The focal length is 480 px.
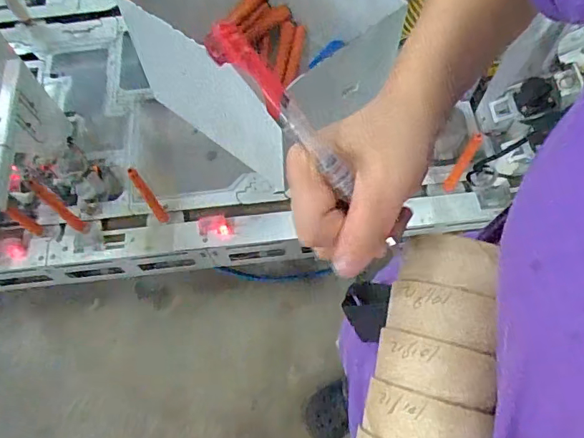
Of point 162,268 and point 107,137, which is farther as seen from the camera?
point 107,137

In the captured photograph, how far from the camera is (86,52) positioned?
1.40 m

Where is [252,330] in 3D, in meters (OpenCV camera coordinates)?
(-0.114, 0.318, 1.369)

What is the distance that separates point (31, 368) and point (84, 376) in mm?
149

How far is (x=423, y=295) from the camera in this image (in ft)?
0.84

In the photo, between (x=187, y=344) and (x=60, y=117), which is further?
(x=187, y=344)

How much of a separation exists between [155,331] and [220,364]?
0.21m

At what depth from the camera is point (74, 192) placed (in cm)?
106.1

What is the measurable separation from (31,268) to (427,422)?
1.06 meters

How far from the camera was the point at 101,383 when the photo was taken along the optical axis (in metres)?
1.40

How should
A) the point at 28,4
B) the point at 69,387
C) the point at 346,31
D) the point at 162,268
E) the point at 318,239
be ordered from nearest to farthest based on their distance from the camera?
the point at 318,239
the point at 346,31
the point at 162,268
the point at 69,387
the point at 28,4

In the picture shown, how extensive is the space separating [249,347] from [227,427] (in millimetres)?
217

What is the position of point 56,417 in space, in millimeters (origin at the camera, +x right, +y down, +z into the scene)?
(-669, 563, 1359)

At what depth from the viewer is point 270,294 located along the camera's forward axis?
1.37 metres

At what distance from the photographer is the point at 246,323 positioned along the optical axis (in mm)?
1371

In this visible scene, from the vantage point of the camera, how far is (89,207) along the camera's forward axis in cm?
107.4

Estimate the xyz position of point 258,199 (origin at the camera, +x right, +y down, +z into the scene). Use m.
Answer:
(-0.074, -0.044, 1.071)

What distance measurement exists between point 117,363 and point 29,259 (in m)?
0.50

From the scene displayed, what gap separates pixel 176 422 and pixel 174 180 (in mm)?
660

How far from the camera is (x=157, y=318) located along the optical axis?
1354 mm

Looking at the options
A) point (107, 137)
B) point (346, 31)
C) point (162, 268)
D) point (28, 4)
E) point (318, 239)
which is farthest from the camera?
point (28, 4)

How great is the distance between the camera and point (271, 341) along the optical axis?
1.37m

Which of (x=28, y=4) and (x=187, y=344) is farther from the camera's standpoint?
(x=28, y=4)
